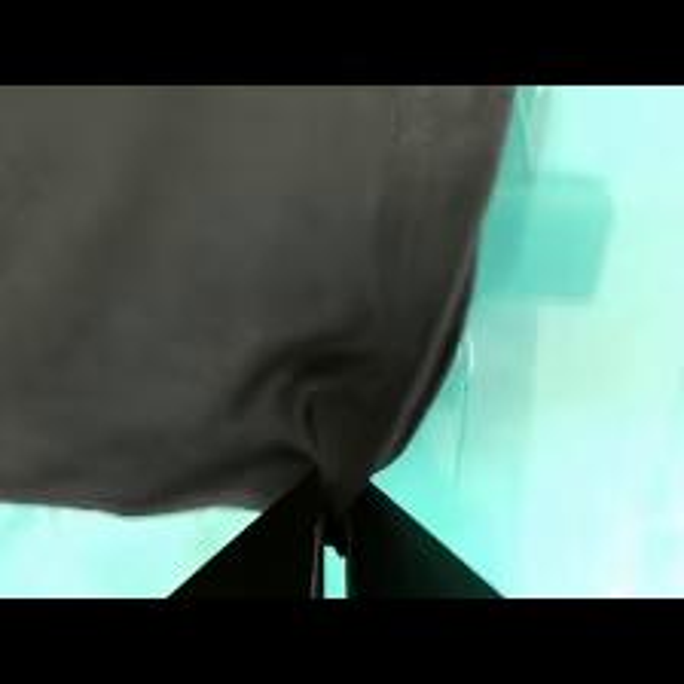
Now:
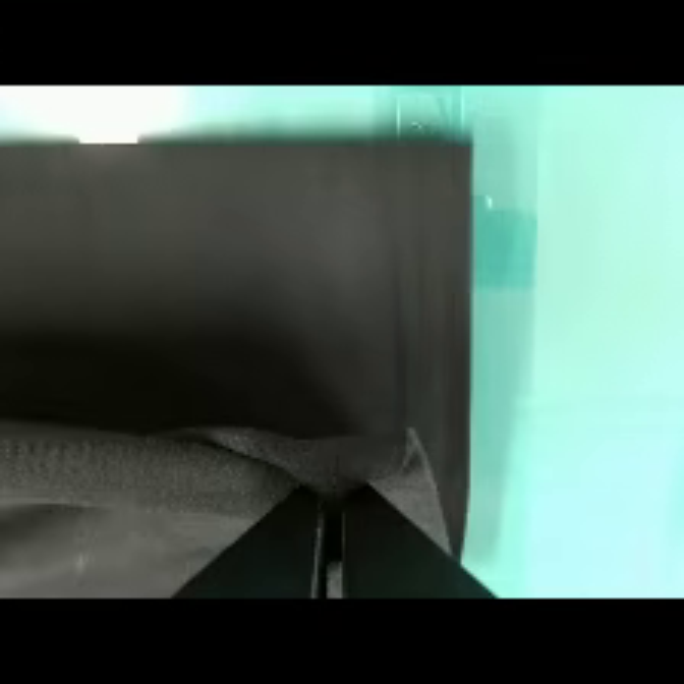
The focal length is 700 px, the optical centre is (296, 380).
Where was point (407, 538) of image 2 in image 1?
on the gripper
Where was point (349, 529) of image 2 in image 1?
on the gripper
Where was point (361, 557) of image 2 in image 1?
on the gripper
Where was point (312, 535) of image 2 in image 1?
on the gripper
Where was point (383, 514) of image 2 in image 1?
on the gripper
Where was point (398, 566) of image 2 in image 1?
on the gripper
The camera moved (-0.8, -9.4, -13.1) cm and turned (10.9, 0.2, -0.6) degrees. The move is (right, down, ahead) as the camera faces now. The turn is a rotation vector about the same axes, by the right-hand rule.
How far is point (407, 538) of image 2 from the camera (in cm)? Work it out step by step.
Same point in image 1: it moves with the camera, so can't triangulate
Depth by eye ≈ 12.7 cm
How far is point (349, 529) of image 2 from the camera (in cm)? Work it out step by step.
Same point in image 1: it moves with the camera, so can't triangulate
Depth by eye ≈ 13.4 cm
